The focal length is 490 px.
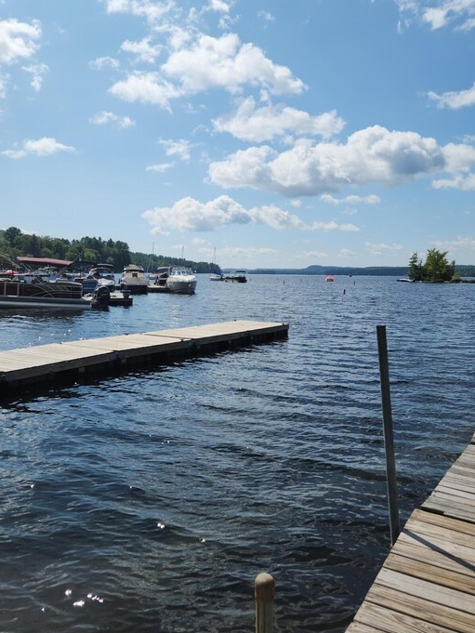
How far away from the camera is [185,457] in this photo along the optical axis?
9.91m

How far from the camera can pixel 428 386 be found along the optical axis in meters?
17.6

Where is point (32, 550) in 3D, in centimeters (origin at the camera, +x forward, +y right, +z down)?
(637, -264, 301)

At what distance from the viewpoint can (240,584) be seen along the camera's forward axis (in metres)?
5.92

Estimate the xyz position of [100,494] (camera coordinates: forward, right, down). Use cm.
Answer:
(808, -223, 290)

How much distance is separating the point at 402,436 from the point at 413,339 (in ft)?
67.5

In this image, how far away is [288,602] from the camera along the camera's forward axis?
18.5 feet

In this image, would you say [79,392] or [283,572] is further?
[79,392]

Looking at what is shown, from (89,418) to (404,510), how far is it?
25.2 ft

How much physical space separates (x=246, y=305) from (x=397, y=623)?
6150 centimetres

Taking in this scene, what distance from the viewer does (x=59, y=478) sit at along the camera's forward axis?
864 centimetres

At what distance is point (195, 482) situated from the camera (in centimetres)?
868

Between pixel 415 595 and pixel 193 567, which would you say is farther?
pixel 193 567

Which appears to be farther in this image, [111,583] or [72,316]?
[72,316]

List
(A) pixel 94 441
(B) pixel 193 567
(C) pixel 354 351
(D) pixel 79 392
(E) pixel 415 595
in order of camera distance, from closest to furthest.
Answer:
(E) pixel 415 595, (B) pixel 193 567, (A) pixel 94 441, (D) pixel 79 392, (C) pixel 354 351

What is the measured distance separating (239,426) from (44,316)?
1302 inches

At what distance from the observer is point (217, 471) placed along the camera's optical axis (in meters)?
9.24

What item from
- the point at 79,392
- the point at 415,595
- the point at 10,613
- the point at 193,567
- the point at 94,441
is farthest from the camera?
the point at 79,392

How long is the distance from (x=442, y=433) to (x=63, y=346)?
13.3m

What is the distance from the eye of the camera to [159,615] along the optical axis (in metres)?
5.35

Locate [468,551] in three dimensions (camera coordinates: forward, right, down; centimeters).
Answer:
(514, 231, 236)

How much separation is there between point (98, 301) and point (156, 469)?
41.9m

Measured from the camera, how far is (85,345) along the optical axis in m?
18.9
